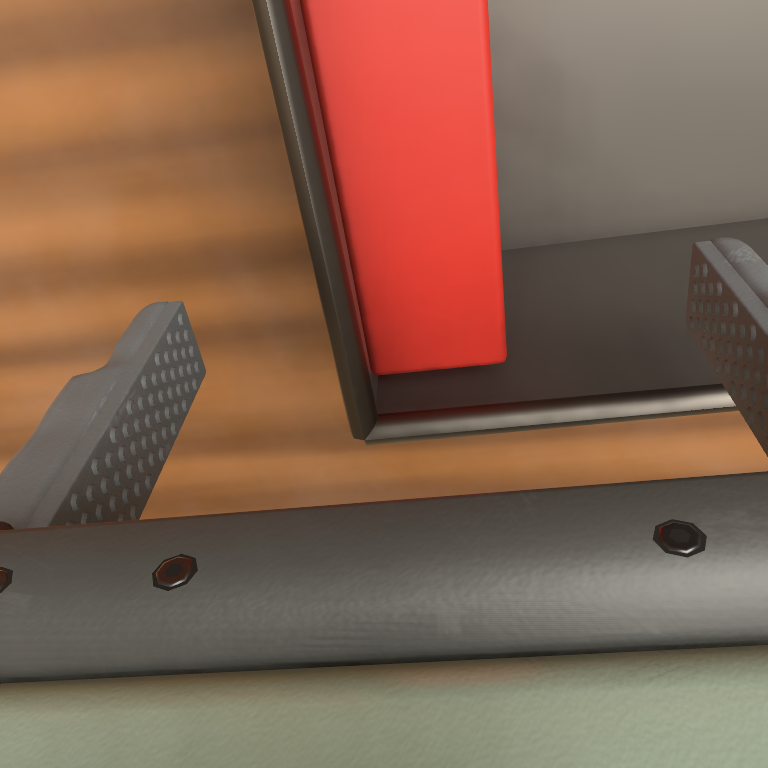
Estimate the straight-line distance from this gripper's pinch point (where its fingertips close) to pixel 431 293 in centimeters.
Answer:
0.9

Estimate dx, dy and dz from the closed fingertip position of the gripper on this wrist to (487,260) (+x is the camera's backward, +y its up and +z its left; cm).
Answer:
(-0.2, 1.2, -1.3)

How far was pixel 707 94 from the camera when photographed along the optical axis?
21.7cm

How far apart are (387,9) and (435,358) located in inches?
3.15

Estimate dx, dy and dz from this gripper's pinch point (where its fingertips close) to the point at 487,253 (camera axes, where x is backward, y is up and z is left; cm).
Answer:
(-0.1, 1.3, -1.3)

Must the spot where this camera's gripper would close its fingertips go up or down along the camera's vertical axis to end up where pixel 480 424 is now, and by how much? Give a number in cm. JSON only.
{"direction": "down", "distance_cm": 2.7}

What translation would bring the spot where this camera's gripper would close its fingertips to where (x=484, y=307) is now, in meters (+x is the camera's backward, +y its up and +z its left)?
(-0.009, 0.002, -0.013)

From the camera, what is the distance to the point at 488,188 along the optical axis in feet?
0.507

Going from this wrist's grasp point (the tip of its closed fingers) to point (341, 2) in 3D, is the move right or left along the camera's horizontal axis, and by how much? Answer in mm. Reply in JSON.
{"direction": "left", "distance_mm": 19}

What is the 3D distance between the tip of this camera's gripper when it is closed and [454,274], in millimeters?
11

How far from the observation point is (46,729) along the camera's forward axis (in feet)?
0.199

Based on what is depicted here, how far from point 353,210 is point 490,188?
0.099 ft

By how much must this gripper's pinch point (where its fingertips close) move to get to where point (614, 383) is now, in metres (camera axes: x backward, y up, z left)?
(-0.020, -0.016, -0.048)

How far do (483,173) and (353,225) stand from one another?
30 millimetres

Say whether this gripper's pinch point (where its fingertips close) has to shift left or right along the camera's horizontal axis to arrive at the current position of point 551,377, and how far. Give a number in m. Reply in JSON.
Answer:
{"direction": "right", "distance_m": 0.033}

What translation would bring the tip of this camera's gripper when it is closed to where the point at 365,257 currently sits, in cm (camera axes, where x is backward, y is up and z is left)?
(-0.3, 1.3, 1.5)

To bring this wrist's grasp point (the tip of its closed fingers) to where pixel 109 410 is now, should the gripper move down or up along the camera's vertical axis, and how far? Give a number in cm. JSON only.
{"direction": "down", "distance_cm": 2.1}

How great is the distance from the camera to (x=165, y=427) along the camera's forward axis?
0.147 meters

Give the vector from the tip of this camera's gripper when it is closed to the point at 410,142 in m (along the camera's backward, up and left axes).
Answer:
(0.013, 0.034, 0.005)

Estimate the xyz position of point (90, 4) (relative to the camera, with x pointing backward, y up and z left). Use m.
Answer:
(-0.211, 0.111, 0.086)
